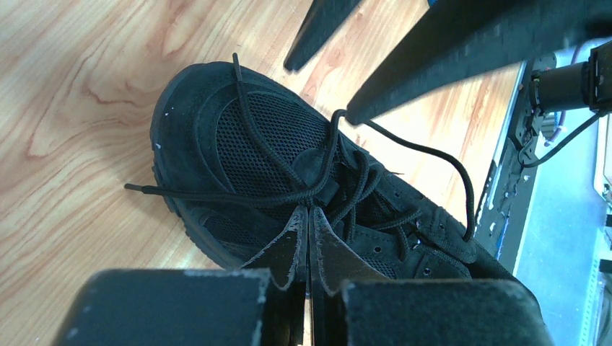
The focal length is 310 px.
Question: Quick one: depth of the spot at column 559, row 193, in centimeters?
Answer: 53.9 centimeters

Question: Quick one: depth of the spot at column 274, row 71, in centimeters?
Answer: 22.0 centimeters

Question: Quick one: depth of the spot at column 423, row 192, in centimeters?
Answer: 31.9 centimeters

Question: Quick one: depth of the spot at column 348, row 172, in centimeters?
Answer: 16.1 centimeters

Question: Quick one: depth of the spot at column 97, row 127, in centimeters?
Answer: 16.1 centimeters

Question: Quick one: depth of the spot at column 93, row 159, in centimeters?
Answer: 16.0 centimeters

